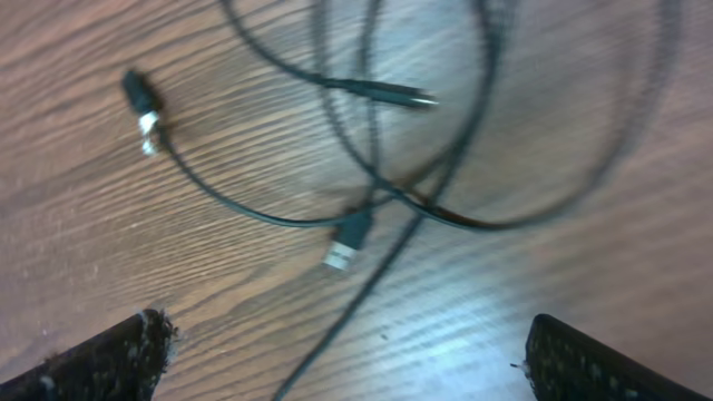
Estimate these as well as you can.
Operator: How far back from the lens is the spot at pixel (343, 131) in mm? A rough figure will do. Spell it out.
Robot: one hundred seventy-eight millimetres
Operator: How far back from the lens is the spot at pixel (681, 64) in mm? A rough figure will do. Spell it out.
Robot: one hundred forty-eight millimetres
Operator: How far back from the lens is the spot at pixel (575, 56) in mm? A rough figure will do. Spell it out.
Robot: one hundred fifty-four millimetres
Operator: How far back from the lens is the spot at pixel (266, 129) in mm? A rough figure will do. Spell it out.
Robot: one hundred eighty-five millimetres
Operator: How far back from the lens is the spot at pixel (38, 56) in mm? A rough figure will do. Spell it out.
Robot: one hundred ninety-nine millimetres
